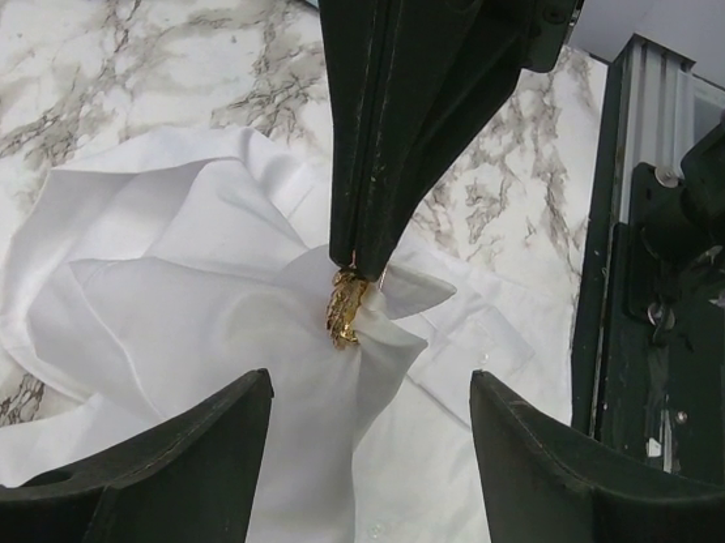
- How far are the fingers' ends from the garment located at <170, 266>? (Unit: inches)
- 4 inches.
